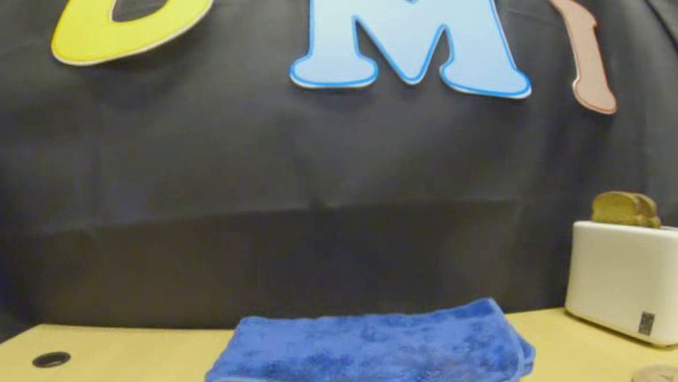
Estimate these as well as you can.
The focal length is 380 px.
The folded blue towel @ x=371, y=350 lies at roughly 362 mm from the camera.
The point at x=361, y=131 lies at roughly 524 mm from the camera.
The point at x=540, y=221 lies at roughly 546 mm from the camera.
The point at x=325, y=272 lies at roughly 510 mm from the camera.
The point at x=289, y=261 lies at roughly 507 mm from the camera.
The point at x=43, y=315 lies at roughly 481 mm from the camera.
